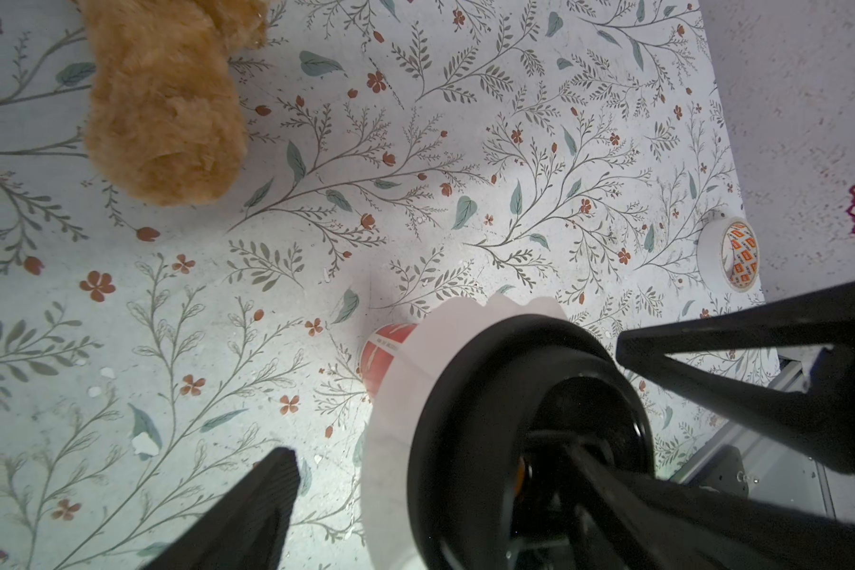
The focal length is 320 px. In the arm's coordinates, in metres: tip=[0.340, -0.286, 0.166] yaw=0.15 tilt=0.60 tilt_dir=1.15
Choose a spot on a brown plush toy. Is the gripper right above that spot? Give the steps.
Brown plush toy: at (166, 131)
Where the gripper would land: (365, 364)
Gap right in the image ≈ -0.101 m
Gap up in the image ≈ 0.120 m
Image right, in the arm's axes = (cos(yaw), sin(yaw)) = (cos(0.15), sin(0.15)) = (0.989, 0.149)
Image up, in the arm's axes = (-sin(yaw), cos(yaw)) = (-0.149, 0.989)
Move = gap right × image right + gap up × image up = -0.101 × (0.989, 0.149) + 0.120 × (-0.149, 0.989) = (-0.118, 0.104) m
New position = tip + move = (0.340, -0.286) + (-0.118, 0.104) = (0.222, -0.182) m
Length of the move = √((-0.118)² + 0.104²) = 0.157 m
Lined up (within 0.02 m)? 0.157 ≥ 0.02, so no
